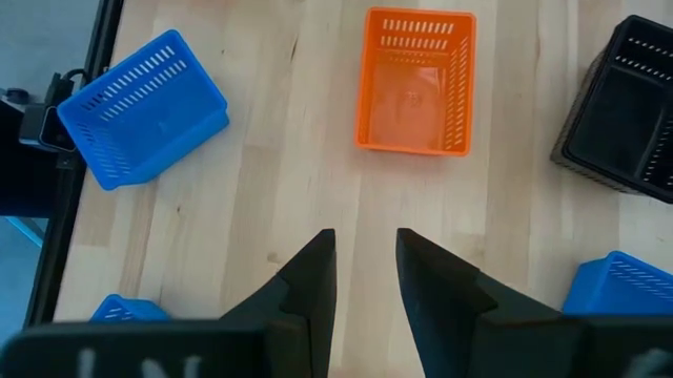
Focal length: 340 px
**Question:** The blue basket at x=148, y=111 closer than 0.2 metres to the fingertips?
1) Yes
2) No
**Answer:** 2

**Question:** fingertips to the black basket at x=613, y=146, forward component along the gripper's axis only?
1) 0.260 metres
2) 0.526 metres
**Answer:** 1

**Question:** Would you say the black basket at x=613, y=146 is left or right of the gripper?
1) right
2) left
**Answer:** 1

